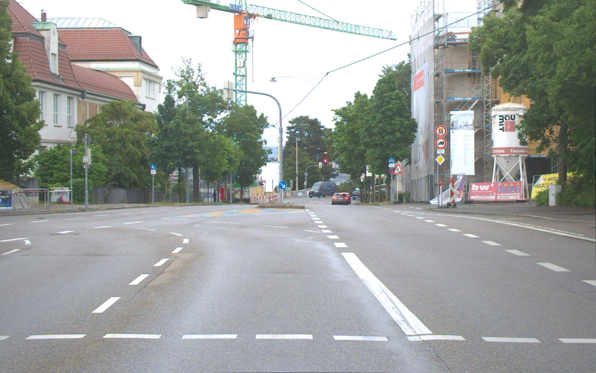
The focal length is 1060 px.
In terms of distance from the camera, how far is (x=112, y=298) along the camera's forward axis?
12.9 m

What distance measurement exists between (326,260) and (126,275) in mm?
4234

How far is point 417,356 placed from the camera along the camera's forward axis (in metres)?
8.99

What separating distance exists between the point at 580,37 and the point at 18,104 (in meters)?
33.4

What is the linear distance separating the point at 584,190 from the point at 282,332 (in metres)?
40.9

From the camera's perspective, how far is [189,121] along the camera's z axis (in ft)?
256

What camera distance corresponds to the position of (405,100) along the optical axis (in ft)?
248

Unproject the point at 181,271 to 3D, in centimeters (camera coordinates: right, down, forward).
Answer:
(-179, 137, 1654)

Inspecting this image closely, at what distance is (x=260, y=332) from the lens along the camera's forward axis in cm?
1017

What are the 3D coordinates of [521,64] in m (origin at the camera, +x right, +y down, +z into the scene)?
(9.88, -5.16, 46.63)

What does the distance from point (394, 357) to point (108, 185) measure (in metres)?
62.1

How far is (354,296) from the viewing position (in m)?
13.4

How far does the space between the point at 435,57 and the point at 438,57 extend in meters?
2.39

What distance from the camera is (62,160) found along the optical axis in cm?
6854

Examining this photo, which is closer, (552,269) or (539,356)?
(539,356)

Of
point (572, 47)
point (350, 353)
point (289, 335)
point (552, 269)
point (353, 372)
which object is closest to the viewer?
point (353, 372)

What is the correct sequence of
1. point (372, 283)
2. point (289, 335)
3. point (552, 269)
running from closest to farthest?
point (289, 335), point (372, 283), point (552, 269)

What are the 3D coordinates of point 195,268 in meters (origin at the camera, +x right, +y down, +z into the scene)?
(-1.61, 1.36, 17.07)

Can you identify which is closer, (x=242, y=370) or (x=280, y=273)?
(x=242, y=370)

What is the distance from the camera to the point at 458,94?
77.7 meters

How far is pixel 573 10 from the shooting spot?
41.4 meters

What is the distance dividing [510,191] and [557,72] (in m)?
30.5

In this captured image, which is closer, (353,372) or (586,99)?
(353,372)
